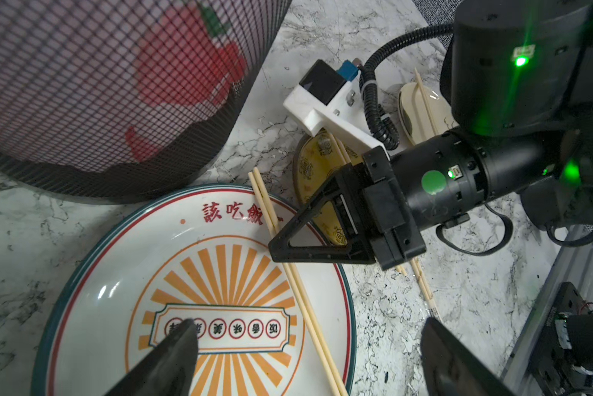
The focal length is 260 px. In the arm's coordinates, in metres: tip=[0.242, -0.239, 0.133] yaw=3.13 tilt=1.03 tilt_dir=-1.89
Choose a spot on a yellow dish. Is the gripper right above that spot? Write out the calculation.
Yellow dish: at (311, 176)
Going straight down, the gripper lands at: (234, 330)
Offset right in the picture ≈ 0.065 m
Offset up in the picture ≈ 0.134 m
Picture right, in the arm's axes = (cos(yaw), sin(yaw)) = (cos(3.13), sin(3.13)) = (-1.000, 0.012)
Picture up, in the arm's axes = (-sin(yaw), cos(yaw)) = (-0.012, -1.000)
Move = offset right × picture right + offset up × picture up = 0.065 × (-1.000, 0.012) + 0.134 × (-0.012, -1.000) = (-0.067, -0.133) m
Target = tip + move = (0.242, -0.239) + (-0.067, -0.133) = (0.175, -0.372) m
Length of the move = √((-0.067)² + (-0.133)²) = 0.149 m
Lined up (within 0.02 m)? 0.149 ≥ 0.02, so no
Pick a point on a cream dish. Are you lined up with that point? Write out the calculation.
Cream dish: at (409, 117)
Going straight down, the gripper lands at: (234, 330)
Offset right in the picture ≈ 0.235 m
Offset up in the picture ≈ 0.269 m
Picture right, in the arm's axes = (cos(yaw), sin(yaw)) = (cos(3.13), sin(3.13)) = (-1.000, 0.012)
Picture up, in the arm's axes = (-sin(yaw), cos(yaw)) = (-0.012, -1.000)
Move = offset right × picture right + offset up × picture up = 0.235 × (-1.000, 0.012) + 0.269 × (-0.012, -1.000) = (-0.238, -0.266) m
Target = tip + move = (0.242, -0.239) + (-0.238, -0.266) = (0.004, -0.505) m
Length of the move = √((-0.238)² + (-0.266)²) = 0.357 m
Lined up (within 0.02 m)? 0.357 ≥ 0.02, so no
